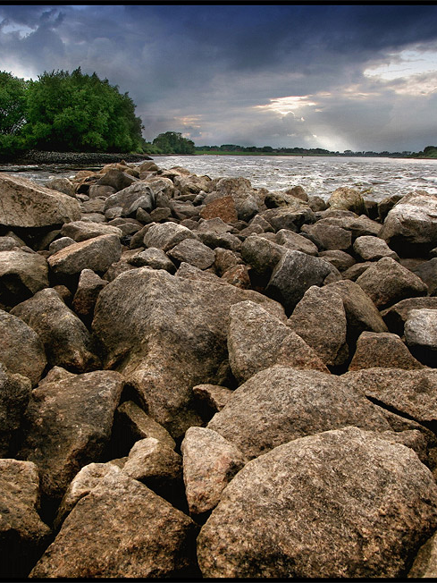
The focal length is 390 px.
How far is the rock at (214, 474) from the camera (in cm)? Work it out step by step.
Edge pixels: (200, 427), (200, 515)
Actual size ≈ 35.2 cm
Size in pixels = 515 - 427 = 88 px
Distance from the camera = focal length · actual size / size in pixels = 390 · 35.2 / 88 = 156.0 cm
